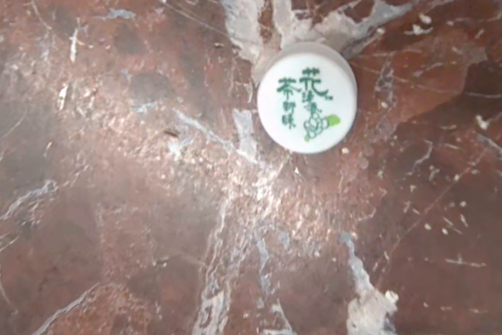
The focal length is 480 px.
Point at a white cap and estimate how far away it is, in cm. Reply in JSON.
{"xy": [308, 90], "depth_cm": 13.9}
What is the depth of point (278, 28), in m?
0.148
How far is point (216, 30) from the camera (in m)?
0.150
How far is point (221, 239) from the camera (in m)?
0.171
